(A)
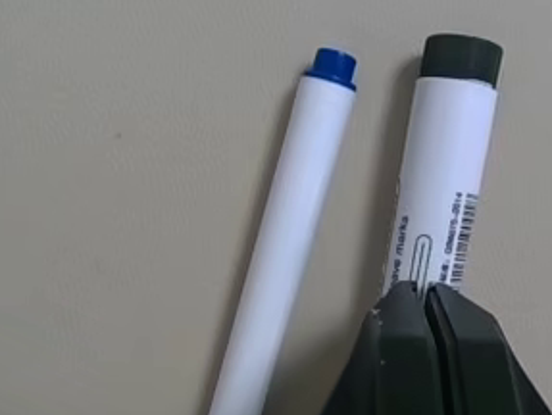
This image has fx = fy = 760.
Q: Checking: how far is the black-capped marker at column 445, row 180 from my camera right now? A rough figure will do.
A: 5 in
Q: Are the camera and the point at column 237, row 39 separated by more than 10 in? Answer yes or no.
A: No
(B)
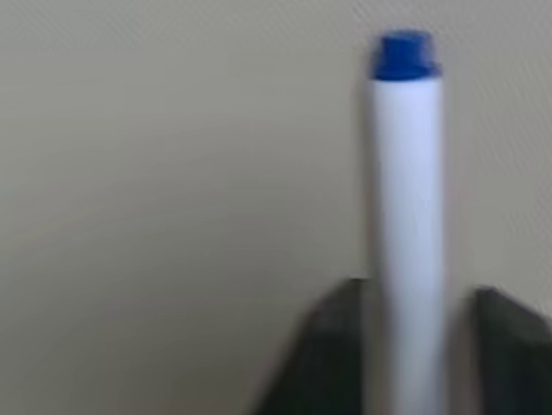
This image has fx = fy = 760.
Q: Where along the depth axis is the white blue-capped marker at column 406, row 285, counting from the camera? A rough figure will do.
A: 5 in
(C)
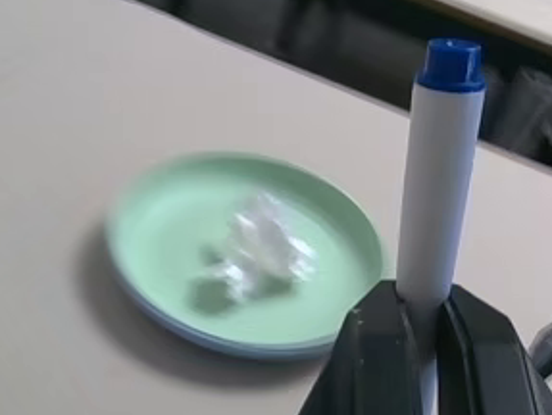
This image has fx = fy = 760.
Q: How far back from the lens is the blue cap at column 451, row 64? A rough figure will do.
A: 4 in
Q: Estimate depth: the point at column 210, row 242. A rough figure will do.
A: 22 in
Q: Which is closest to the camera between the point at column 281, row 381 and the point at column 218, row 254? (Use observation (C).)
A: The point at column 281, row 381
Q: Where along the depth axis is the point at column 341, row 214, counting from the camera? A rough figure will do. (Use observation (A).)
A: 5 in
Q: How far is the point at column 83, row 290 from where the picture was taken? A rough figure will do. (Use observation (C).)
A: 20 in
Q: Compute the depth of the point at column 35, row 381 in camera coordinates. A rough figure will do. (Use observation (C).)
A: 17 in
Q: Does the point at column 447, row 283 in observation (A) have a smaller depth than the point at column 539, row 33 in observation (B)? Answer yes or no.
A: No
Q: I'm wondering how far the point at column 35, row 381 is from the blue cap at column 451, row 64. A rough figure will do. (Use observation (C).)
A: 15 in
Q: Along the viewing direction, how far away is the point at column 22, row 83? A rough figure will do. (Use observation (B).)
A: 5 in
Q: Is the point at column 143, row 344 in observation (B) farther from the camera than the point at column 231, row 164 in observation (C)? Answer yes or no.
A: No
